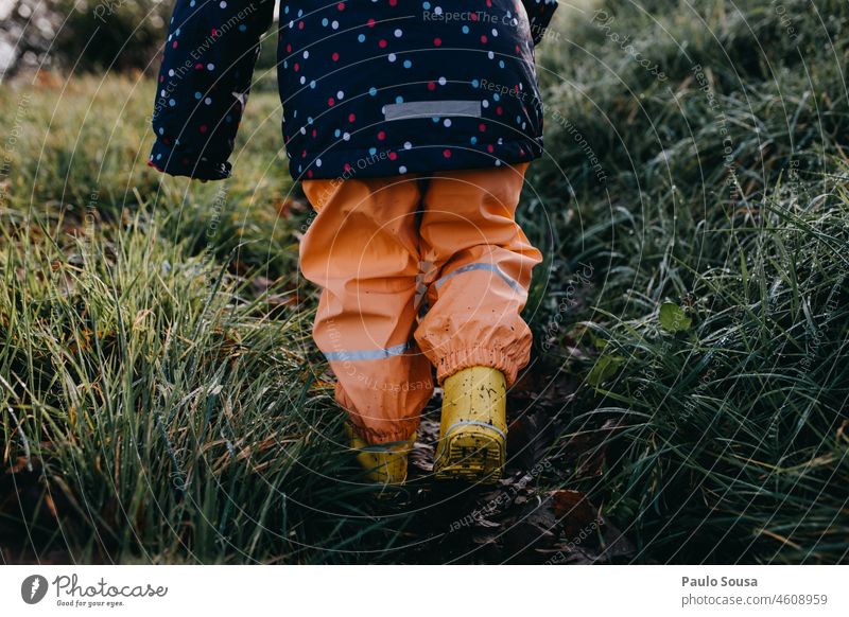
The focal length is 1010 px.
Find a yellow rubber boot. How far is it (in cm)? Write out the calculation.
Pixel: (472, 426)
Edges: (467, 480), (480, 367)
Size in the image = √((480 − 467)² + (480 − 367)²) = 114 px
True size ≈ 12.6 cm
Distance = focal length × true size / size in the image = 1010 × 12.6 / 114 = 111.6 cm
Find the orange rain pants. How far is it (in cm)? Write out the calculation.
Pixel: (387, 282)
Edges: (362, 435), (464, 170)
Size in the image = √((464 − 362)² + (435 − 170)²) = 284 px
True size ≈ 33.0 cm
Distance = focal length × true size / size in the image = 1010 × 33.0 / 284 = 117.4 cm
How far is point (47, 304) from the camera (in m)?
1.26
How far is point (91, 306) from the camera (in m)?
1.21
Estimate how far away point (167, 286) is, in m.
1.31
